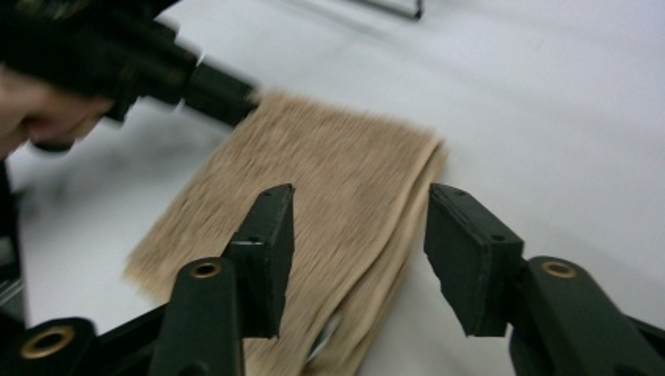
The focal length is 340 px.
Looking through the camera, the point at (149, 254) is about 17.2 cm away.
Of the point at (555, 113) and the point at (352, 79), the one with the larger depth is the point at (352, 79).
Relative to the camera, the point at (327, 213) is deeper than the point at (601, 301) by 10.4 cm.
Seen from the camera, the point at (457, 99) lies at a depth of 19.9 cm.
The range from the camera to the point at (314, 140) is 18.4 cm.
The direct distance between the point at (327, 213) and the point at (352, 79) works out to 11.7 cm.
